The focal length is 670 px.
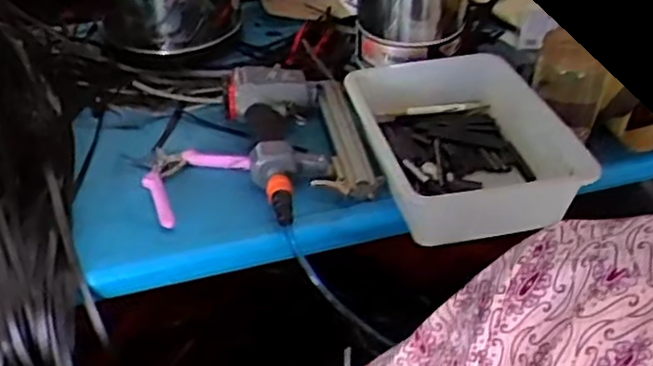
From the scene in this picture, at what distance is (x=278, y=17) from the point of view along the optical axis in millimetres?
1108

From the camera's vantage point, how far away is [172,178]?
0.796 meters

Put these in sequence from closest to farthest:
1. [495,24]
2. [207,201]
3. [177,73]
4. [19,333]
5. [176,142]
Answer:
[19,333] < [207,201] < [176,142] < [177,73] < [495,24]

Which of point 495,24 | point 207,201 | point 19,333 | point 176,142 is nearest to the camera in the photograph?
point 19,333

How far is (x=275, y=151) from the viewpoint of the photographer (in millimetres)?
754

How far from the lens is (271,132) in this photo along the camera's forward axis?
2.865 feet

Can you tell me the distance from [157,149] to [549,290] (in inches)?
26.02

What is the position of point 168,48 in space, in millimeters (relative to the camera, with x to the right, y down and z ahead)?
(-233, -199, 994)

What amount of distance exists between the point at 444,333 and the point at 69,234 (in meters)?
0.500

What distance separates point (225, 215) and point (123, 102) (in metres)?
0.287

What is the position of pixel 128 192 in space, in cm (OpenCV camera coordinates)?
(-22.9, 1.1, 77.9)

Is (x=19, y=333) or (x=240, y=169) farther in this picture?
(x=240, y=169)

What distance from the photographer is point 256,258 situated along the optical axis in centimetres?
72.3

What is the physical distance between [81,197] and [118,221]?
2.50 inches

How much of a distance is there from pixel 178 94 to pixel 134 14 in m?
0.134

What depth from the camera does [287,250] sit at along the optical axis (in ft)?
2.387

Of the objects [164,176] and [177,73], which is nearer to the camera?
[164,176]

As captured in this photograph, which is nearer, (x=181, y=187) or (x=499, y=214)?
(x=499, y=214)

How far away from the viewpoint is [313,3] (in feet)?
3.631

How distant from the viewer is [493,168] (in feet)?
2.628

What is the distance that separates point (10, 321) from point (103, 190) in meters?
0.179

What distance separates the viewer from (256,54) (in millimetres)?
1034

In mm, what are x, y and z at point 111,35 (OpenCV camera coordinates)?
(-324, -222, 1013)
